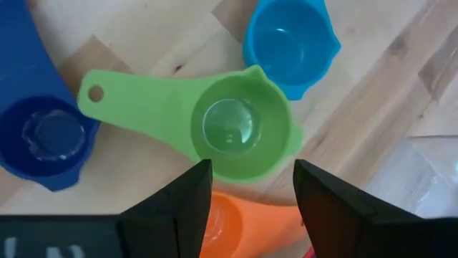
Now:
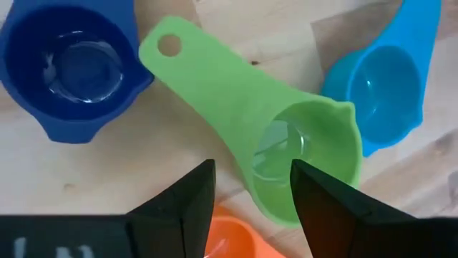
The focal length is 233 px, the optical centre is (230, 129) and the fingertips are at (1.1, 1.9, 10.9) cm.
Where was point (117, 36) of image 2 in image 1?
[60, 102]
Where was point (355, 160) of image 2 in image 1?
[284, 106]
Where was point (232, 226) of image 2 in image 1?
[220, 199]
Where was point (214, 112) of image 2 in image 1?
[148, 126]
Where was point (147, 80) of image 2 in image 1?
[95, 124]
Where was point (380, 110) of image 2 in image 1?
[302, 49]
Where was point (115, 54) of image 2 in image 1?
[68, 114]
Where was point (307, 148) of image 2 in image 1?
[251, 109]
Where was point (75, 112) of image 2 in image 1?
[60, 166]
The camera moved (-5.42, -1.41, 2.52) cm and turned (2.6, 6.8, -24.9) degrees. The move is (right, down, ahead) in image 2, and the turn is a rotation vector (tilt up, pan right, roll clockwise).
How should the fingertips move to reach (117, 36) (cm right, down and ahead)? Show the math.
Match in image 1: (60, 102)
Lens distortion: small
Corrected for the turn = (60, 102) rotated by (-2.6, -6.8, 24.9) degrees = (45, 29)
Shift in x = 45 - 117 = -72 px
Pixels from centre = 45 - 230 = -185 px
Depth = (focal length · move right - pixels from centre · move ahead) / shift = (233 · (-5.42) - (-185) · 2.52) / (-72) = (-1262.86 - (-466.2)) / (-72) = -796.66 / (-72) = 11.1 cm
Right of the camera = (x - centre x) · depth / focal length = (117 - 230) · 11.1 / 233 = -5.4 cm
Down from the camera = (y - centre y) · depth / focal length = (36 - 129) · 11.1 / 233 = -4.4 cm
From the fingertips = (right, down, depth) - fingertips = (-5.4, -4.4, 11.1) - (1.1, 1.9, 10.9) = (-6.5, -6.3, 0.2) cm
Would closing now pinch that exact spot? no
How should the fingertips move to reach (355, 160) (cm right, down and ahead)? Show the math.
Match in image 1: (284, 106)
Lens distortion: small
Corrected for the turn = (284, 106) rotated by (-2.6, -6.8, 24.9) degrees = (259, 135)
Shift in x = 259 - 355 = -96 px
Pixels from centre = 259 - 230 = 29 px
Depth = (focal length · move right - pixels from centre · move ahead) / shift = (233 · (-5.42) - 29 · 2.52) / (-96) = (-1262.86 - 73.08) / (-96) = -1335.94 / (-96) = 13.9 cm
Right of the camera = (x - centre x) · depth / focal length = (355 - 230) · 13.9 / 233 = 7.5 cm
Down from the camera = (y - centre y) · depth / focal length = (160 - 129) · 13.9 / 233 = 1.8 cm
From the fingertips = (right, down, depth) - fingertips = (7.5, 1.8, 13.9) - (1.1, 1.9, 10.9) = (6.4, -0.1, 3.0) cm
Would closing now pinch that exact spot? no
